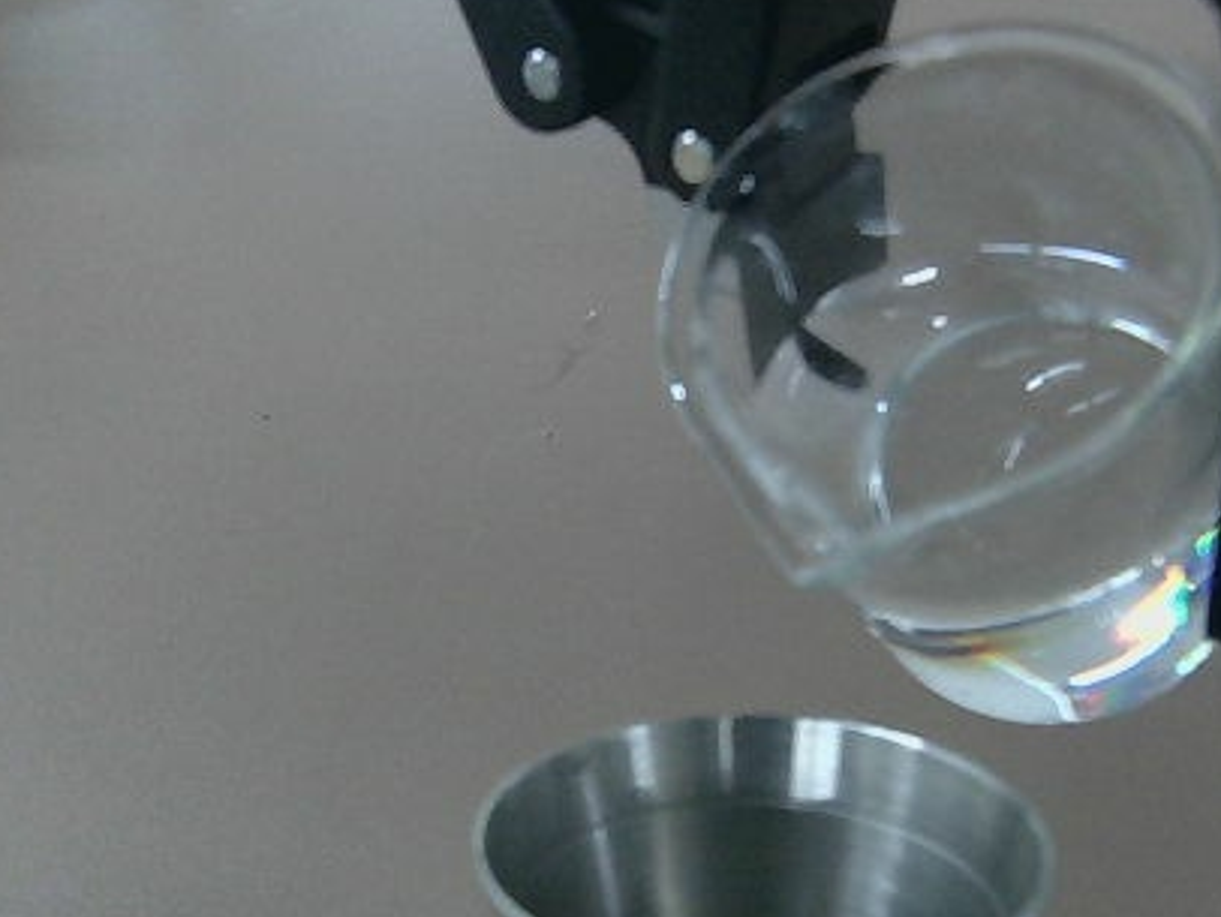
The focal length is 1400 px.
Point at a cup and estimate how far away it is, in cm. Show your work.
Pixel: (957, 284)
Edge pixels: (907, 665), (996, 28)
Apparent size = sqrt((996 - 907)^2 + (665 - 28)^2) = 643 px
Real size: about 6.0 cm
Depth = focal length * real size / apparent size = 1400 * 6.0 / 643 = 13.1 cm
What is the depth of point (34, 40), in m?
0.704
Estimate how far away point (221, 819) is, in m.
0.337
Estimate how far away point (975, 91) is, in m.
0.128
